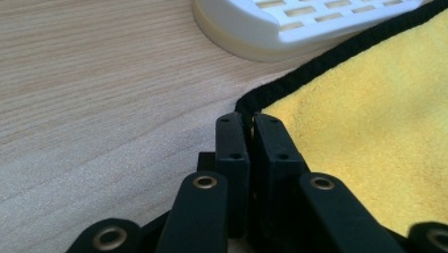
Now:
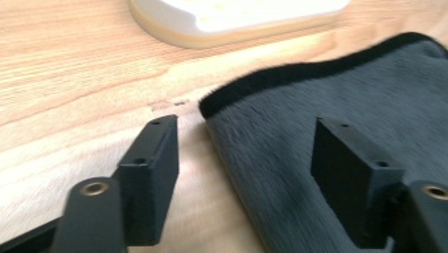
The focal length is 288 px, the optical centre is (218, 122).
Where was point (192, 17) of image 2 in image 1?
[272, 28]
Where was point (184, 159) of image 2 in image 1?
hidden
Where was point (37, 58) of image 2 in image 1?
[108, 81]
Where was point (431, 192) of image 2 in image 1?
on the gripper
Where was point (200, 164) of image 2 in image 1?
hidden
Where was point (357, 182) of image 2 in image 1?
on the gripper
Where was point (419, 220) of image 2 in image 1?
on the gripper
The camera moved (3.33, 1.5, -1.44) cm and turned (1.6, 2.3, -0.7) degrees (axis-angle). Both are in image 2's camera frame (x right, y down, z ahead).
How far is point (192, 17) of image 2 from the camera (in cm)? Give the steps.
Match in image 1: (272, 28)
Lens distortion: small
Without the rotation = (272, 28) rotated by (-1.6, -2.3, 0.7) degrees = (261, 38)
Disparity in x = 261 - 192 = 69 px
Pixels from centre = 261 - 218 = 43 px
Depth = (focal length · move right - pixels from centre · move ahead) / disparity = (288 · 3.33 - 43 · (-1.44)) / 69 = (959.04 - (-61.92)) / 69 = 1020.96 / 69 = 14.8 cm
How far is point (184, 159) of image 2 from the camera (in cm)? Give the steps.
Match in image 1: hidden, so can't triangulate
Depth ≈ 12.5 cm
